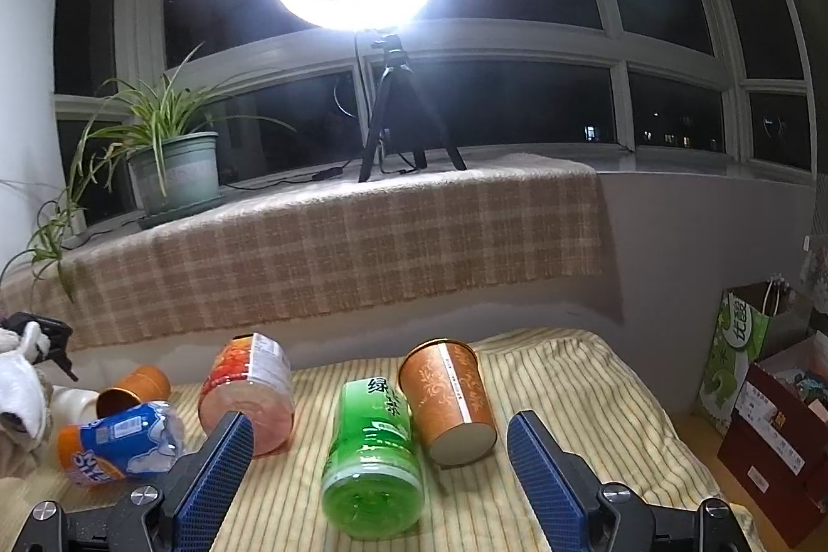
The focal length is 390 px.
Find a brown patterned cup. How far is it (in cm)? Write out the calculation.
Position in the image: (448, 398)
Opposite edges: (411, 415), (484, 390)
Size in pixels = sqrt((484 - 411)^2 + (415 - 390)^2) = 77 px
True size ≈ 5.7 cm
Depth = focal length * true size / size in pixels = 390 * 5.7 / 77 = 28.9 cm
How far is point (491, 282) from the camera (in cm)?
42.1
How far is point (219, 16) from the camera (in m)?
0.853
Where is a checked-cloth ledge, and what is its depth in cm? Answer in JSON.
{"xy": [326, 247], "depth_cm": 39.7}
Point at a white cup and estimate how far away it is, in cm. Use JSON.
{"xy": [75, 404], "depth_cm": 29.9}
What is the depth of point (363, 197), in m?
0.381
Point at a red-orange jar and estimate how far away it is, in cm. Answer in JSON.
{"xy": [251, 391], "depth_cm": 28.5}
